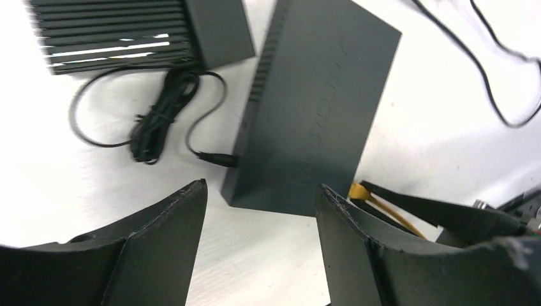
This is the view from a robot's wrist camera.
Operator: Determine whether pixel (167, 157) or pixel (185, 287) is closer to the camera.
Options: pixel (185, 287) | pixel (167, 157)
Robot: pixel (185, 287)
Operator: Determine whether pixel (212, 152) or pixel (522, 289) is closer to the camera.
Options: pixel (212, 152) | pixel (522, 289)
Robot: pixel (522, 289)
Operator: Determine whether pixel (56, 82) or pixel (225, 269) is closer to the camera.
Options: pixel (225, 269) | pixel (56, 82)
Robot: pixel (56, 82)
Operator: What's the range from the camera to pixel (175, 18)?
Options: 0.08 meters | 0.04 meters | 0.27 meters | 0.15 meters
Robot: 0.15 meters
